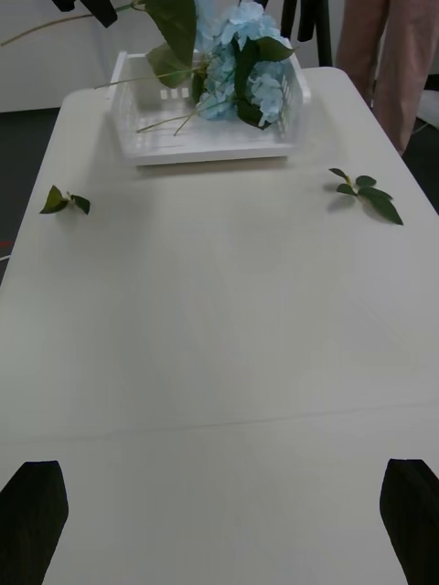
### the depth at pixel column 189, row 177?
697 millimeters.

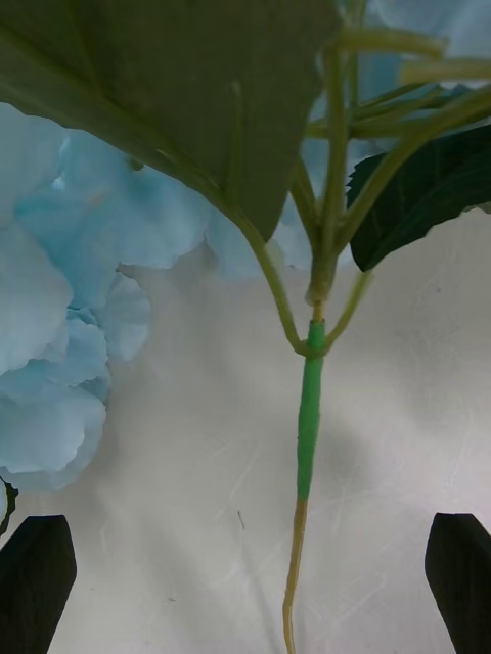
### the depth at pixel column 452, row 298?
117 millimeters.

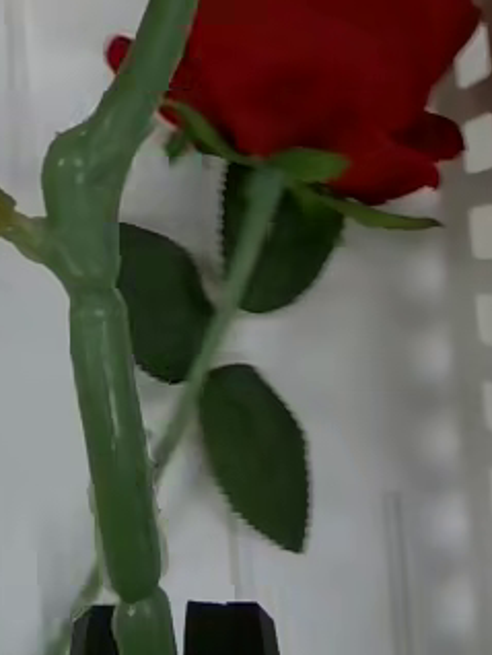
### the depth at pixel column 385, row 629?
259 millimeters.

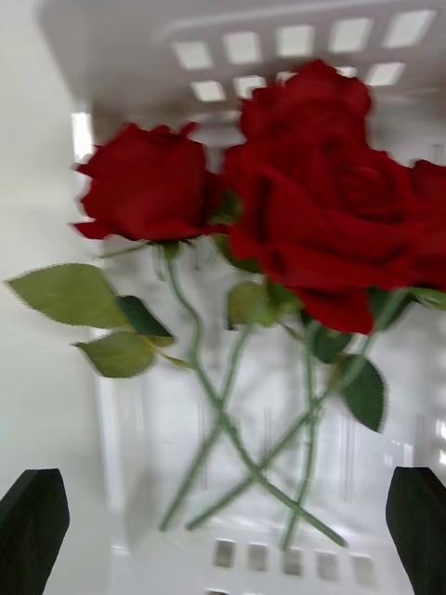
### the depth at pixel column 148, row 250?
264 millimeters.

